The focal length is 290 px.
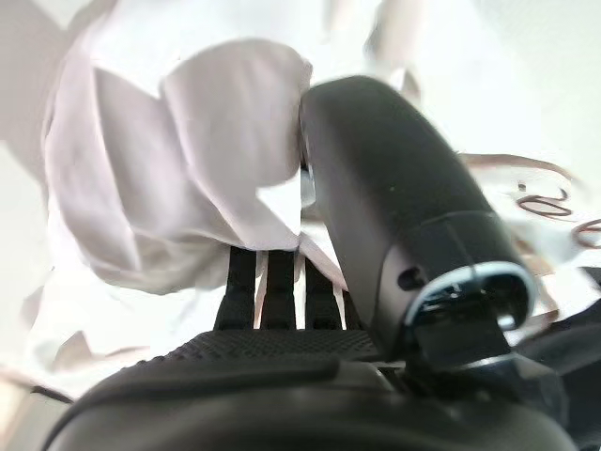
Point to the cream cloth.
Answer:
[178, 188]

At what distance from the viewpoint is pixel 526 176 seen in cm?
13.8

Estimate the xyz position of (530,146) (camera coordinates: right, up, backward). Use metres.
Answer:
(0.108, 0.034, -0.134)

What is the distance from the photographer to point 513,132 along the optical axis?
0.434 ft

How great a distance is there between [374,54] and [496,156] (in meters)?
0.075

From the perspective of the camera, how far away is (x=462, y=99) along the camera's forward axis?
12.7 cm

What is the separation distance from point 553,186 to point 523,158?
2.2cm

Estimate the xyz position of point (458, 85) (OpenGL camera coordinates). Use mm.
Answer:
(70, 58, -125)

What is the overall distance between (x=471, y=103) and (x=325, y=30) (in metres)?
0.072

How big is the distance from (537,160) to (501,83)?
40 mm

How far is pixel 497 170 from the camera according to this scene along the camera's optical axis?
0.138m

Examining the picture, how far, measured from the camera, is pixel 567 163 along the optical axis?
5.50 inches

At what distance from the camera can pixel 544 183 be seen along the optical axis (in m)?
0.139

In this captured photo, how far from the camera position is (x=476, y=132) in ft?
0.437

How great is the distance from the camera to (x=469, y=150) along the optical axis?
5.35 inches
